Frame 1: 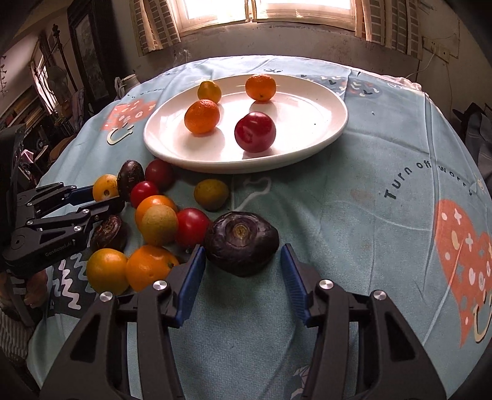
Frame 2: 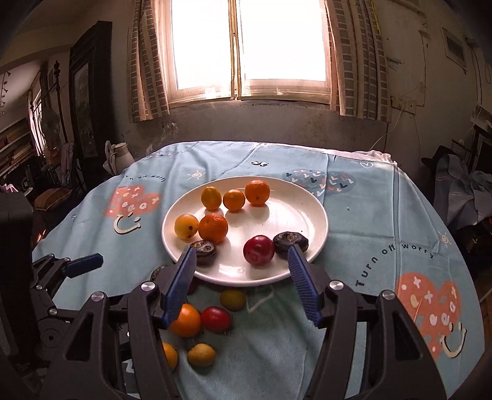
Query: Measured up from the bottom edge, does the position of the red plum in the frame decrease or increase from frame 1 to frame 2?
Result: Decrease
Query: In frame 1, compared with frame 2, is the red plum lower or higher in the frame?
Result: Higher
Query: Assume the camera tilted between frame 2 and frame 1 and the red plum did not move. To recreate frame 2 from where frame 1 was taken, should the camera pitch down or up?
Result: Up
